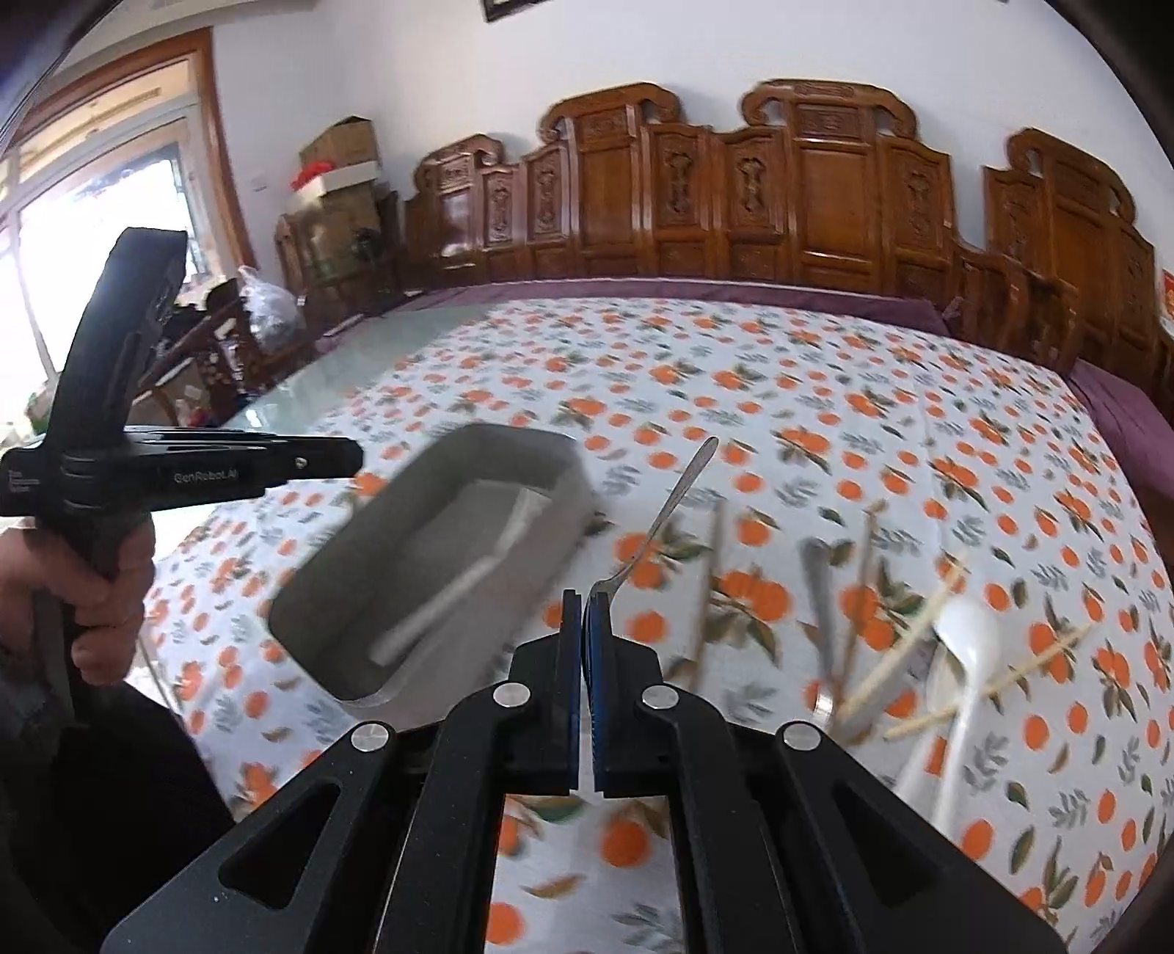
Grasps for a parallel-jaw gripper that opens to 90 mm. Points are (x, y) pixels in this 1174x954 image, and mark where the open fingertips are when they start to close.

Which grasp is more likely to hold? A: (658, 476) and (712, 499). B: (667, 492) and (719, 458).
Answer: A

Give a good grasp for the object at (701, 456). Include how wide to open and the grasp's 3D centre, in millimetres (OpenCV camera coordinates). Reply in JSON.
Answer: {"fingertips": [[674, 470], [714, 480]], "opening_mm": 32, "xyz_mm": [80, -15, 323]}

